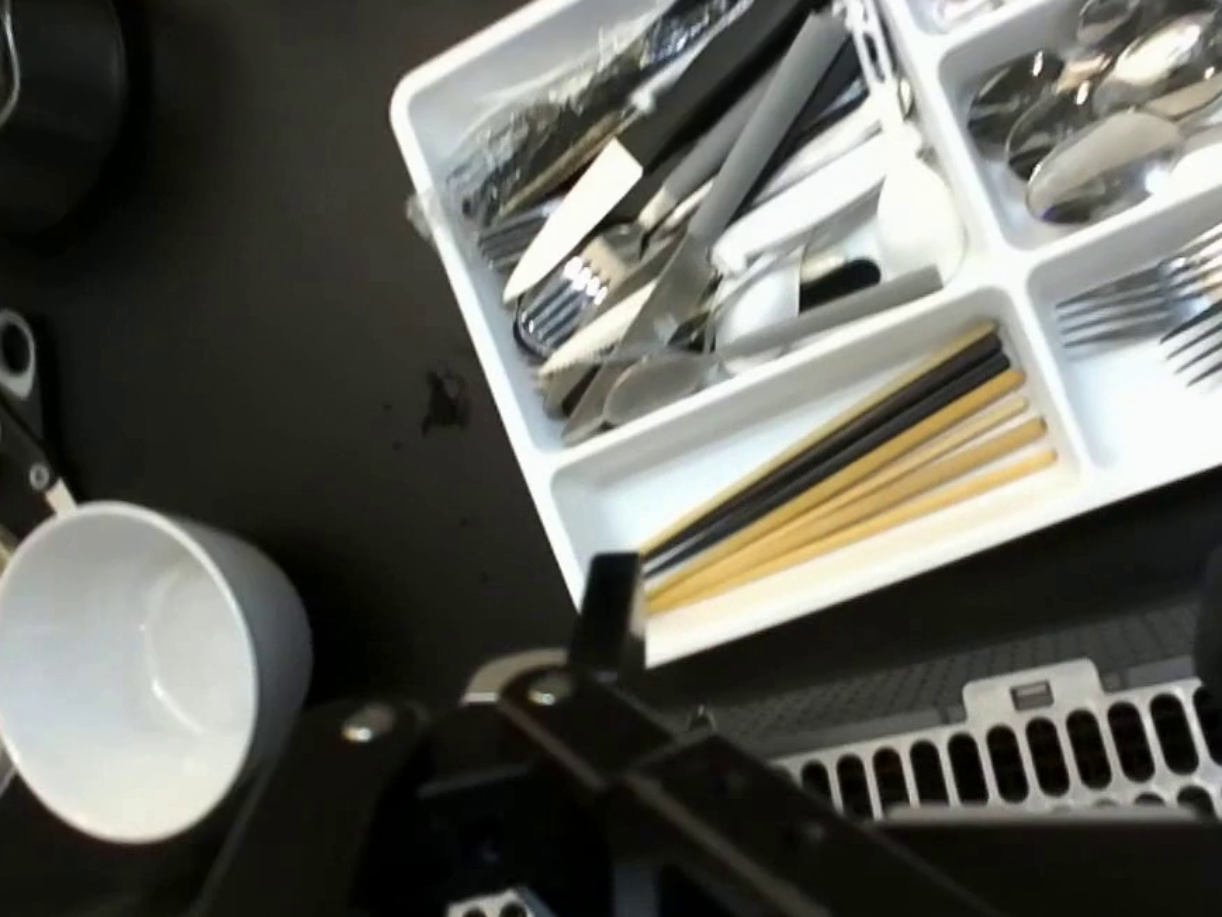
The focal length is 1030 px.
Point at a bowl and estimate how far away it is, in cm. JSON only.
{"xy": [127, 672], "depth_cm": 55.1}
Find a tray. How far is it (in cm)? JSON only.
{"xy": [619, 511], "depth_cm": 48.7}
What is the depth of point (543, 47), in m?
0.454
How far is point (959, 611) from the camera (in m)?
0.453
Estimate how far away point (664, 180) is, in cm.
45.0
